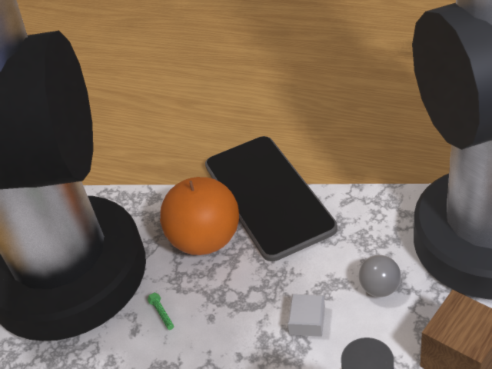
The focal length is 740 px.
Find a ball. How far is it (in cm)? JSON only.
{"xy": [380, 276], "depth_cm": 58.1}
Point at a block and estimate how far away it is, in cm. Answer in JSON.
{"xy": [307, 315], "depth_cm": 58.0}
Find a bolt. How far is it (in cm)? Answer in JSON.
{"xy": [160, 309], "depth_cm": 61.6}
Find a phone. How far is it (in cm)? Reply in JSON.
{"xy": [271, 198], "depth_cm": 69.0}
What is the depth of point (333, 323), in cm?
59.2
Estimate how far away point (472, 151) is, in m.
0.525
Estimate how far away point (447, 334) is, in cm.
51.9
